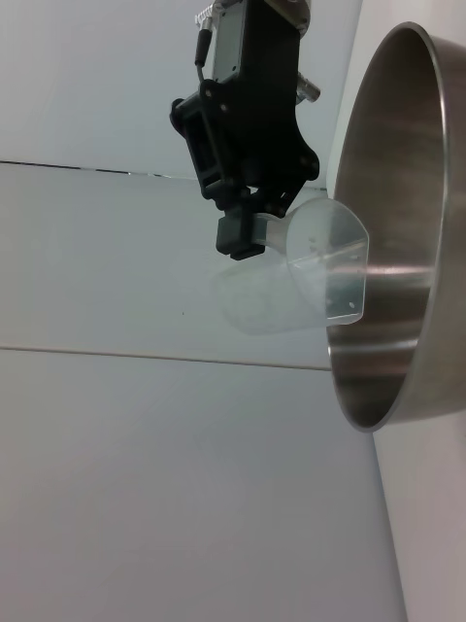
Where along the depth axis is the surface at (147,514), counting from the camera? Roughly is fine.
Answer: 0.52 m
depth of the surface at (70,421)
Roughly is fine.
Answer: 0.59 m
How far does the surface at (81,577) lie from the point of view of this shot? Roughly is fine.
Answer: 0.48 m
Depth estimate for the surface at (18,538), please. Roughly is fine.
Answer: 0.50 m
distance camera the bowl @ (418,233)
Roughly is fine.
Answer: 0.41 m
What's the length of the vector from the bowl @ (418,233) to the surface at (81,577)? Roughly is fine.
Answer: 0.37 m
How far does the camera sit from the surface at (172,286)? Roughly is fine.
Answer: 0.75 m
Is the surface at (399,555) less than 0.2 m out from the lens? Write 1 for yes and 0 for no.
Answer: 0
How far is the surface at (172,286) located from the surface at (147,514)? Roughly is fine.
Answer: 0.31 m
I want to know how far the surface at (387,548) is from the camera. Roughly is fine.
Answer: 0.53 m
